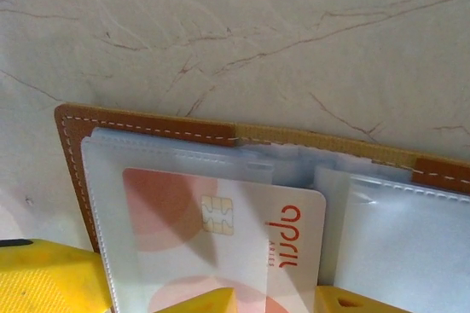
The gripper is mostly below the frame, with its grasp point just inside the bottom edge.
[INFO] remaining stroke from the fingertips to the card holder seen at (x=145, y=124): 2.2 centimetres
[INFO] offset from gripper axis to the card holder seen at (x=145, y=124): 3.6 centimetres left, then 4.5 centimetres up
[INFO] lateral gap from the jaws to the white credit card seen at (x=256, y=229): 0.5 centimetres left
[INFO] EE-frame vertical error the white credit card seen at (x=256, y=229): 2.2 centimetres up
